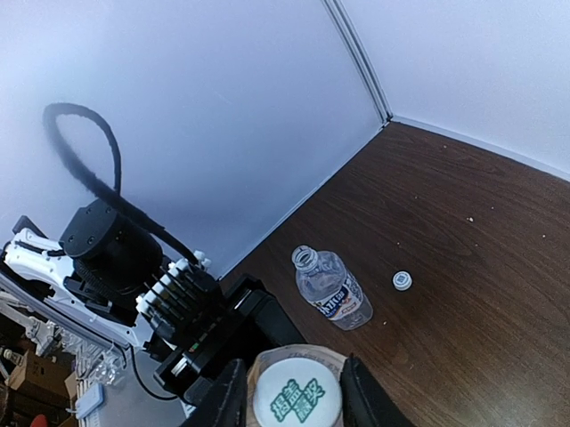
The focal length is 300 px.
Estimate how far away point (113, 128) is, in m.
0.51
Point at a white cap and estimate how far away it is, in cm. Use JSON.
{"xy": [297, 390], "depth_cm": 8.2}
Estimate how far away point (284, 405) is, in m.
0.08
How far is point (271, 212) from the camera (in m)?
0.76
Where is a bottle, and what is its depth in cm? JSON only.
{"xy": [327, 285], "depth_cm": 37.4}
